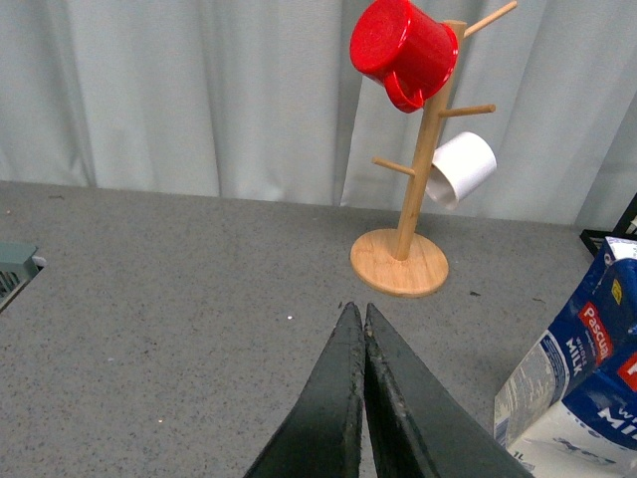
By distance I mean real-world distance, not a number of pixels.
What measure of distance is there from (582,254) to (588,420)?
419 millimetres

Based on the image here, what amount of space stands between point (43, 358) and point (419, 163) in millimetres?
431

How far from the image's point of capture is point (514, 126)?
560 mm

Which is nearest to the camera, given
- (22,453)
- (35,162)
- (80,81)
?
(22,453)

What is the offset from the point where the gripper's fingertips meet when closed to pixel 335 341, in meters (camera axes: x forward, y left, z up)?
(-0.020, 0.007, -0.001)

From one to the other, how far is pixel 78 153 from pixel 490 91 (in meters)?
0.616

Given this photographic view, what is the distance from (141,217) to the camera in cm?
58.2

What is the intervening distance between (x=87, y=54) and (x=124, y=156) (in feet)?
0.478

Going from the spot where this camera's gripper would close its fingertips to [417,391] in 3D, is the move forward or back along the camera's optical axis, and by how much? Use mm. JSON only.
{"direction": "back", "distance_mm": 33}

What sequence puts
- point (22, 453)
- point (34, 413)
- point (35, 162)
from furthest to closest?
point (35, 162) > point (34, 413) > point (22, 453)

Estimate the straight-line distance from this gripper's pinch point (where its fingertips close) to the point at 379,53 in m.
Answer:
0.286

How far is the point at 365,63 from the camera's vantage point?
334 millimetres

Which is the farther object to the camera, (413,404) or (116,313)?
(116,313)

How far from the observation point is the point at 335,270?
51.6cm

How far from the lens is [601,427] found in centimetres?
23.8

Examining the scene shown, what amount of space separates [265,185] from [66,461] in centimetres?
43.2

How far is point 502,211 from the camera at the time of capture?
644 mm

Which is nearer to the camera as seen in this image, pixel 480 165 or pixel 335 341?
pixel 335 341

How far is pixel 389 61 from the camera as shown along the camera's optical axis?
0.319 meters

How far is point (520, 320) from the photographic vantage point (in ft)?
1.534

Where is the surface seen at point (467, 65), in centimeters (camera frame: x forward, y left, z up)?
(49.8, -18.9, 22.7)

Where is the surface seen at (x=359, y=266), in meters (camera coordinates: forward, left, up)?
(0.508, -0.054, -0.027)

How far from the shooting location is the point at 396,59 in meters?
0.319

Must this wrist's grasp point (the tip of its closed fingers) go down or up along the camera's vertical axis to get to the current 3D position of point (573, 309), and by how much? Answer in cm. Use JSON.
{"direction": "down", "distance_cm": 2.7}

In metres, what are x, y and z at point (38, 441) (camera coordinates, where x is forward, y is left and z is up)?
(0.320, 0.226, -0.159)

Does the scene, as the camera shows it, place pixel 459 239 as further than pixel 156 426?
Yes

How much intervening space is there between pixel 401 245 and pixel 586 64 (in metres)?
0.331
